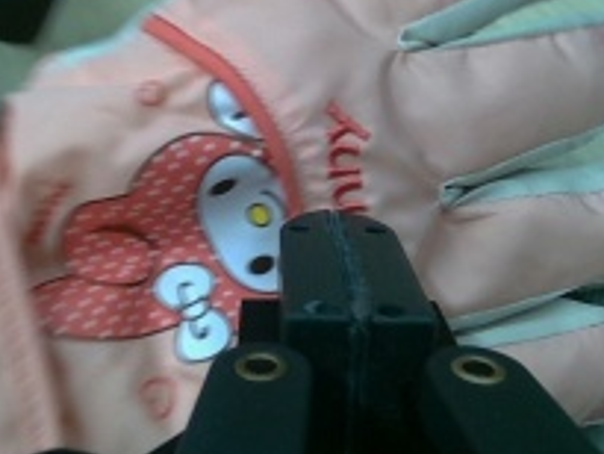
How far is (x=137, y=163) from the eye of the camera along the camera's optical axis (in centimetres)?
12.4

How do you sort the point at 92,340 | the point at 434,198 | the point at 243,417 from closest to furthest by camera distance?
the point at 243,417
the point at 92,340
the point at 434,198

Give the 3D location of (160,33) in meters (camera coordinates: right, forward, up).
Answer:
(-0.027, 0.119, 0.037)

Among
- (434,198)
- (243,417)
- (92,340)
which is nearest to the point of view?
(243,417)

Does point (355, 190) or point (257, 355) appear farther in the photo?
point (355, 190)

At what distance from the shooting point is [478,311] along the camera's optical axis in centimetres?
13.3

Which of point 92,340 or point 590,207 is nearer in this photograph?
point 92,340

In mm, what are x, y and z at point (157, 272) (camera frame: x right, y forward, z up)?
(-27, 119, -9)

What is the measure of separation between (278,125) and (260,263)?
25mm

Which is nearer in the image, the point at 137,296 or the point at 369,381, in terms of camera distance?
the point at 369,381

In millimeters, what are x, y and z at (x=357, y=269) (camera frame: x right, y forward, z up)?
(7, 86, -6)

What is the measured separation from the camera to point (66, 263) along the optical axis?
124mm

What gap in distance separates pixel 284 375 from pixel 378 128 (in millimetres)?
63

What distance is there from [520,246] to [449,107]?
32 mm

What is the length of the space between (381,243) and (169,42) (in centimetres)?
5.7

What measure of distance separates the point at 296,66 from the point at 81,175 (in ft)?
0.152

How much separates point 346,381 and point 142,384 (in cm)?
4.7

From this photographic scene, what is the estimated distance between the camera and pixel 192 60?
0.115 meters

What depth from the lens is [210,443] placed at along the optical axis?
0.190 ft

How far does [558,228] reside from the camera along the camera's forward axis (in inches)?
5.28

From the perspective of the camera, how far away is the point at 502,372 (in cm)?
6.9

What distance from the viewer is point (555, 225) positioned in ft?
0.439

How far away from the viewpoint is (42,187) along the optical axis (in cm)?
11.8
